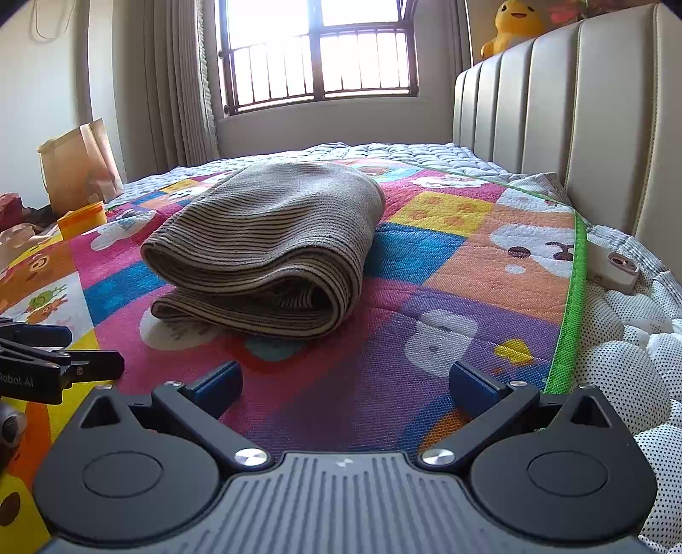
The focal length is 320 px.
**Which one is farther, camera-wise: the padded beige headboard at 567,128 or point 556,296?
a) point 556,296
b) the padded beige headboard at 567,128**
b) the padded beige headboard at 567,128

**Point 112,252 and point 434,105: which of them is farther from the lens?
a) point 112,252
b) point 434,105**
b) point 434,105

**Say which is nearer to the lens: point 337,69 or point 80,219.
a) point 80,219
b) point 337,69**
a) point 80,219

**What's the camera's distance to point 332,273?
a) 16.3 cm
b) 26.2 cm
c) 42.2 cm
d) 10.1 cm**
a) 16.3 cm

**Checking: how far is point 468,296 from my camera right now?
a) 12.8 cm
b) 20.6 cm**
b) 20.6 cm

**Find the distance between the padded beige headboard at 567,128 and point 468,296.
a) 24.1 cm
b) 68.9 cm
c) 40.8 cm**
c) 40.8 cm

